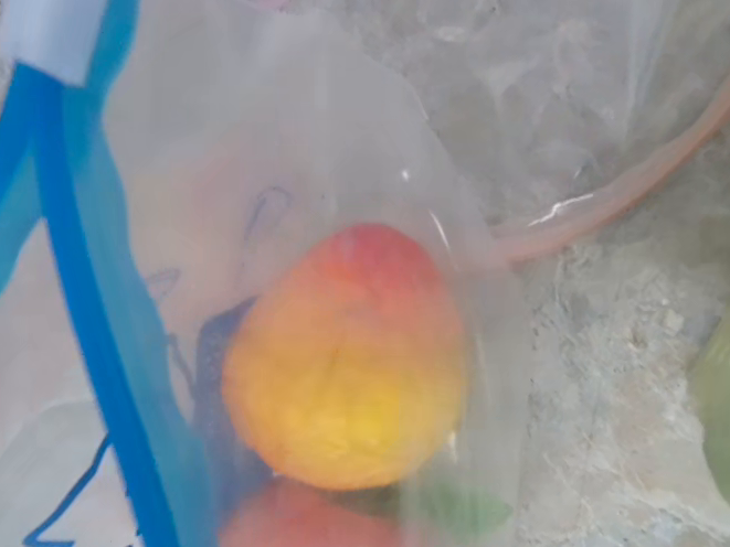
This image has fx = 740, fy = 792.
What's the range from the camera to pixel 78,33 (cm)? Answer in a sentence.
The z-distance from the camera to pixel 78,33 is 9.4 centimeters.

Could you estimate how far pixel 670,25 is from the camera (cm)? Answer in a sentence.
Pixel 670,25 is at a depth of 23.7 centimeters.

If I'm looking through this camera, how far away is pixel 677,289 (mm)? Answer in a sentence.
Pixel 677,289 appears at a camera distance of 235 millimeters.

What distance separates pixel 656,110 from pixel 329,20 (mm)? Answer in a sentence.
The straight-line distance between pixel 656,110 and pixel 329,20 is 117 millimeters.

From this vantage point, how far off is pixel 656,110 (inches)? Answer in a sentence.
The depth of pixel 656,110 is 9.4 inches.

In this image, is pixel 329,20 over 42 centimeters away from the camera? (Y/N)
N

